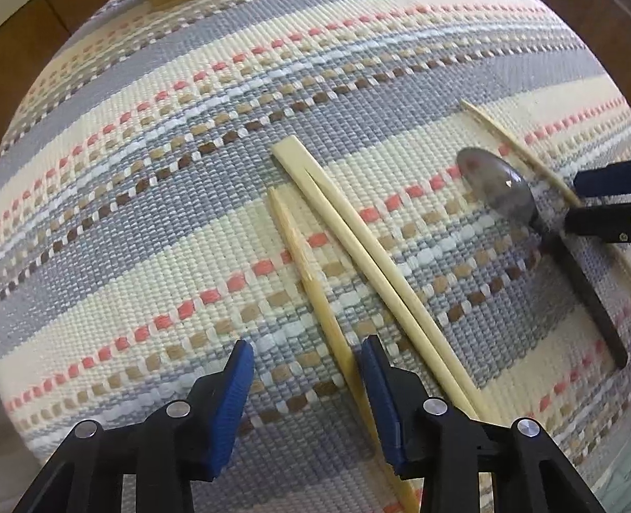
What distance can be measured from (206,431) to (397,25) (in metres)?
0.241

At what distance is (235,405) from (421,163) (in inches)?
5.23

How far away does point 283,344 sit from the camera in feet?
0.417

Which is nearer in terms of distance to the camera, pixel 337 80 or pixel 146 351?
pixel 146 351

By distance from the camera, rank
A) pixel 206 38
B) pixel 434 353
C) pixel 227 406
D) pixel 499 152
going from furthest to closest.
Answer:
pixel 206 38
pixel 499 152
pixel 434 353
pixel 227 406

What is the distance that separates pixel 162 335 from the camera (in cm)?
12.8

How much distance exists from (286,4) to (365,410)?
257 mm

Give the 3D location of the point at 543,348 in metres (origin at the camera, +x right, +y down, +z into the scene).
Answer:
(0.114, 0.044, 0.125)

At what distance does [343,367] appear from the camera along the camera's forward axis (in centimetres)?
12.3

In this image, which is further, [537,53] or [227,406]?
[537,53]

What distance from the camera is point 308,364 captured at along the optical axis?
125 mm

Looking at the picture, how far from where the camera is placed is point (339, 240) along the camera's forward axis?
0.137 m

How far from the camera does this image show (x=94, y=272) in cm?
13.4

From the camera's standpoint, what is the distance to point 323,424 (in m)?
0.119

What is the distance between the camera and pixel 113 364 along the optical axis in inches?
4.88

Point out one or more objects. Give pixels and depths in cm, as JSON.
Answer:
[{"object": "metal spoon", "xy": [500, 184], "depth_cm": 14.2}, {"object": "woven striped cloth", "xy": [186, 144], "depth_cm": 15.0}]

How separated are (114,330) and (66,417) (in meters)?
0.064

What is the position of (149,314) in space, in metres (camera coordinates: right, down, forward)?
(-0.075, 0.026, 0.130)
